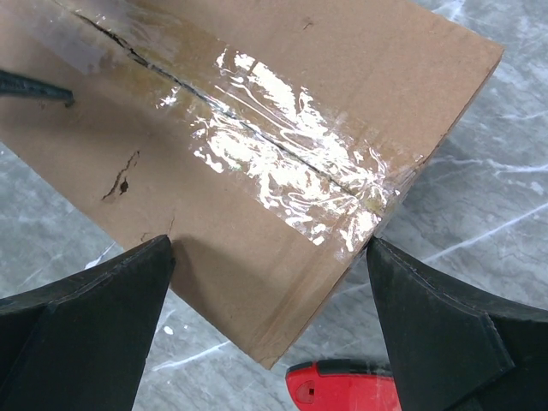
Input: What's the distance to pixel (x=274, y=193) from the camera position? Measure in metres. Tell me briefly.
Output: Pixel (x=274, y=193) sits 0.140m from the camera.
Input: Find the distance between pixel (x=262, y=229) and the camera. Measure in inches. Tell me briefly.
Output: The camera is separated from pixel (x=262, y=229) by 5.5in.
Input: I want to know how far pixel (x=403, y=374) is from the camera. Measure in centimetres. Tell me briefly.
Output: Pixel (x=403, y=374) appears at a camera distance of 10.4cm.
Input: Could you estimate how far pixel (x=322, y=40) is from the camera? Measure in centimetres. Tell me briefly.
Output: The depth of pixel (x=322, y=40) is 13.8cm.
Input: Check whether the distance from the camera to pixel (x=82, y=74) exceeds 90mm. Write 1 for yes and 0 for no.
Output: 1
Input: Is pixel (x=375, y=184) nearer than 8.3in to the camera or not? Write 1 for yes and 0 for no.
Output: 1
